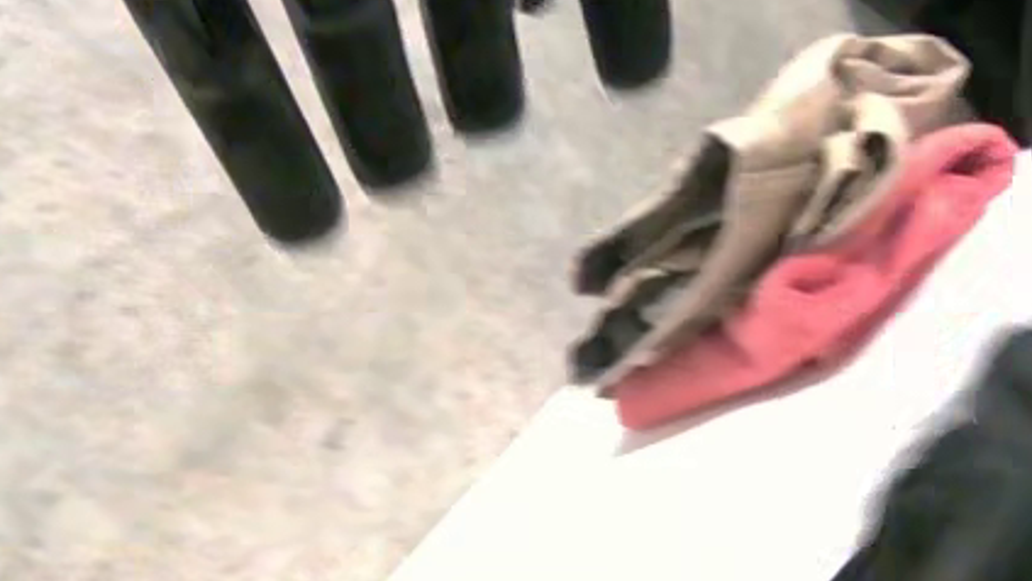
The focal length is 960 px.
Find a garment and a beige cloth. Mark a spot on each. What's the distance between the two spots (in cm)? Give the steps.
Garment: pixel (825, 296), depth ~ 46.1 cm
Beige cloth: pixel (781, 174), depth ~ 45.1 cm
Gap across the image ~ 6.1 cm
Depth gap = 46.1 - 45.1 = 1.0 cm
Total distance = sqrt(gap across the image**2 + depth gap**2) = sqrt(6.1**2 + 1.0**2) = 6.2 cm
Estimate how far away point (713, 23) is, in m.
1.256
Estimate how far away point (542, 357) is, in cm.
88.2
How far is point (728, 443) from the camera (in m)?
0.494
